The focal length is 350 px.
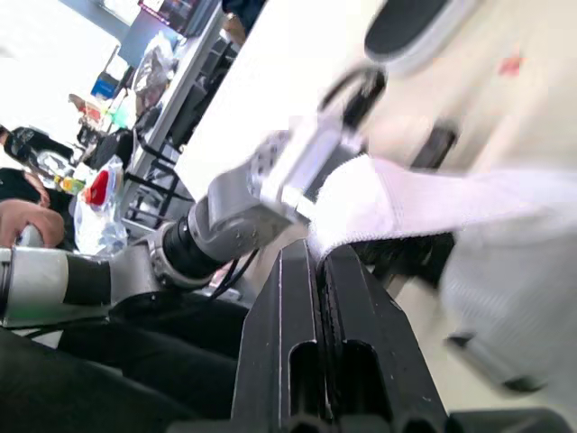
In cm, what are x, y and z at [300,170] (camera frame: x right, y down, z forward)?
(0.5, -2.1, 15.2)

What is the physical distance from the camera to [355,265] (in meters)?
0.077

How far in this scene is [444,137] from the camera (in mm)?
183

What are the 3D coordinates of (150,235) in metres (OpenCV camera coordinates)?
(-0.128, 0.017, 0.325)

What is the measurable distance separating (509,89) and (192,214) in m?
0.252

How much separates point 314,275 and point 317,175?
0.275 feet

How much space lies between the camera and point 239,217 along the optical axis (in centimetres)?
25.1

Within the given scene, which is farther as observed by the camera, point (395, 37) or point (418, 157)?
point (395, 37)

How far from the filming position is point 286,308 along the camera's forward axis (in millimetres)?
68

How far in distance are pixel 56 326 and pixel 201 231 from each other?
155 mm

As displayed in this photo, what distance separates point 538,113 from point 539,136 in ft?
0.062

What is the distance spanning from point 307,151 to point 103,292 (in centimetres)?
25.5

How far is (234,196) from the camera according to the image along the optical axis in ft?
0.833

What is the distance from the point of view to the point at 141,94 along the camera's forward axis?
1.394 m

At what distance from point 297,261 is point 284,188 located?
78 mm

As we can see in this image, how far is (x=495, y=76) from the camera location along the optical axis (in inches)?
9.99

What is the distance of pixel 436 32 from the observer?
0.967 feet

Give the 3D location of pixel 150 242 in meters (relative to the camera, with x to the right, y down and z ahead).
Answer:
(-0.125, 0.022, 0.318)

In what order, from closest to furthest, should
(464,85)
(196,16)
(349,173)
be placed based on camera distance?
(349,173)
(464,85)
(196,16)

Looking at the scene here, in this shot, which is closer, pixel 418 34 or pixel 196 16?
pixel 418 34

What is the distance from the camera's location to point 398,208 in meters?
0.085

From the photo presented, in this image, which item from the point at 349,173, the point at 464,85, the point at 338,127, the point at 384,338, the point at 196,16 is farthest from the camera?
the point at 196,16

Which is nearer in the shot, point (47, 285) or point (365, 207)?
point (365, 207)
